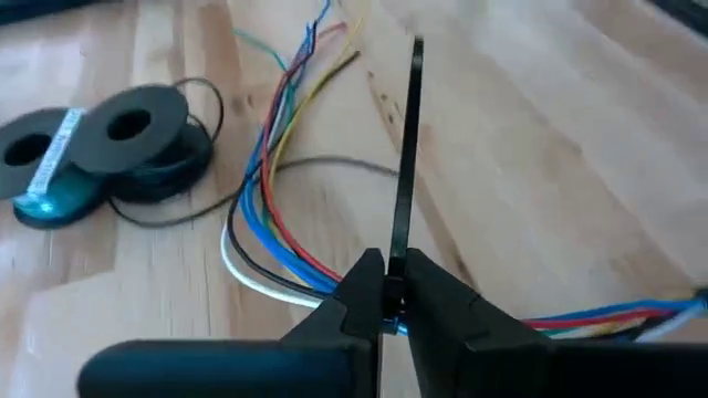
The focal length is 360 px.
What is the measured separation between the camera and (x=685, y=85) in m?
0.228

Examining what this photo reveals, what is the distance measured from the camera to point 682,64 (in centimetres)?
23.9

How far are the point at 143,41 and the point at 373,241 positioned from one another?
0.952 feet

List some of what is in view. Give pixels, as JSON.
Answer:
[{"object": "black ziptie", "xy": [408, 156]}, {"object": "cables", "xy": [271, 166]}]

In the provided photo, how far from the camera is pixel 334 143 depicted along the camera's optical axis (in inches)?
9.03

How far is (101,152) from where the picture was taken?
0.633ft

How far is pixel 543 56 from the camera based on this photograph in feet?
0.842

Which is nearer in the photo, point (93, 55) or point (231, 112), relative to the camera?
point (231, 112)

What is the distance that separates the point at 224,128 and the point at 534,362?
246 millimetres

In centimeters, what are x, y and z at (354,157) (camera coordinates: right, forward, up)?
(-0.1, 22.1, 2.8)

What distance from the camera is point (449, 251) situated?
0.182 metres

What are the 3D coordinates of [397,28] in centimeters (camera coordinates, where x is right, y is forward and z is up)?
(3.4, 29.3, 14.3)

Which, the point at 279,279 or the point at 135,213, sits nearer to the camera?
the point at 279,279

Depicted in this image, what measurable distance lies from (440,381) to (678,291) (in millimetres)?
163

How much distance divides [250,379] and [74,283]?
211mm

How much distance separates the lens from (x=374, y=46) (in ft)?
0.924

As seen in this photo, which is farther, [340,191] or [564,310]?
[340,191]

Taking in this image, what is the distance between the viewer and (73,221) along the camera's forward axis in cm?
21.2
